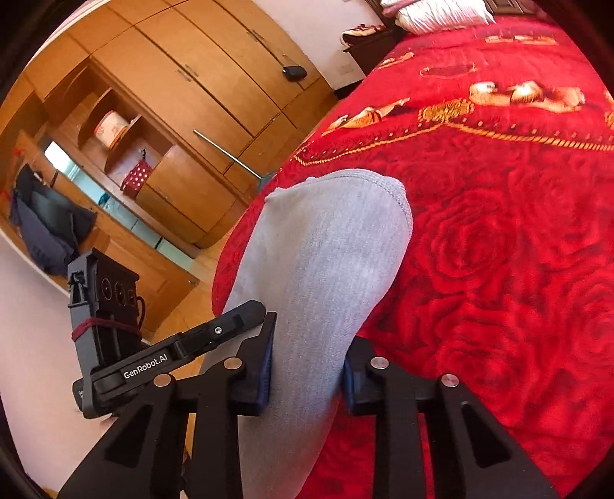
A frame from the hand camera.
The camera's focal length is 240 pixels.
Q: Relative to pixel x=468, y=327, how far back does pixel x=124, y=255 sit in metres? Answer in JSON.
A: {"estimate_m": 1.137}
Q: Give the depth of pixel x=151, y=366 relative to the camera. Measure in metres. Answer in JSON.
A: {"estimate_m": 0.104}
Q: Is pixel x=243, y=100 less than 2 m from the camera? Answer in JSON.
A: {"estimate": true}
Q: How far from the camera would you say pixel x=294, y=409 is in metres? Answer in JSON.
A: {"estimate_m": 0.082}
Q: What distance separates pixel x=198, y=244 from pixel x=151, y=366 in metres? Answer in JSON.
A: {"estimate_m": 1.869}
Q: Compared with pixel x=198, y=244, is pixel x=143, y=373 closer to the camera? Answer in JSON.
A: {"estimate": true}
